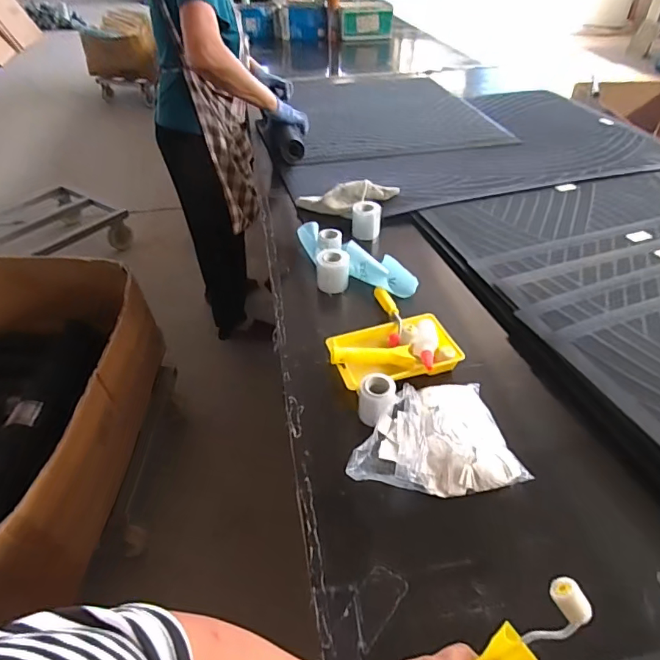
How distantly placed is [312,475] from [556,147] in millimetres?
1371

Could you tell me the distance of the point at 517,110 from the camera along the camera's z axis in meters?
1.869

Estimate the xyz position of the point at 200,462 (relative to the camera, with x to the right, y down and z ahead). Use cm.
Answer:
(-45.1, 46.1, 162.9)

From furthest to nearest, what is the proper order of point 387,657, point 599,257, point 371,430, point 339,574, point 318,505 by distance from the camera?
point 599,257 > point 371,430 > point 318,505 > point 339,574 > point 387,657

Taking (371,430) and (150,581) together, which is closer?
(371,430)

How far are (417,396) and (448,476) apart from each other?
12.6 cm

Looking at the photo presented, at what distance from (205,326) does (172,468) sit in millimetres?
743

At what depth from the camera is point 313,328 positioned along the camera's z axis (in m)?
0.859

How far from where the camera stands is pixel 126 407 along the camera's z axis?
130.4 cm

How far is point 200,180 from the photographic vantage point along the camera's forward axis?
1833 mm

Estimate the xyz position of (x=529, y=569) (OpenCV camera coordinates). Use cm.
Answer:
(23.7, 28.5, 55.5)

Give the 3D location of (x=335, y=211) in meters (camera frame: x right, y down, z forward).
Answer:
(0.013, -0.292, 1.155)

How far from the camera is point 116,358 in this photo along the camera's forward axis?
1.243m

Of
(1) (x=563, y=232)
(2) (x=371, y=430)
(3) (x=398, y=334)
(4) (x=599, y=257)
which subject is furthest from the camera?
(1) (x=563, y=232)

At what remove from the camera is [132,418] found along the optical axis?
1347 millimetres

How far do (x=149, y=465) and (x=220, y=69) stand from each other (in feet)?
4.079

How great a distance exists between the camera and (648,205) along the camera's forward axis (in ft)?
3.945

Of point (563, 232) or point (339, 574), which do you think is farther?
point (563, 232)

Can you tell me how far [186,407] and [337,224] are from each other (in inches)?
36.51

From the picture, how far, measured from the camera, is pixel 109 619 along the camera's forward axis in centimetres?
29.7

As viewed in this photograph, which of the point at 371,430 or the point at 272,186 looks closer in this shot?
the point at 371,430

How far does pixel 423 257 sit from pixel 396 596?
0.722 m

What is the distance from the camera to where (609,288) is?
90.1 centimetres
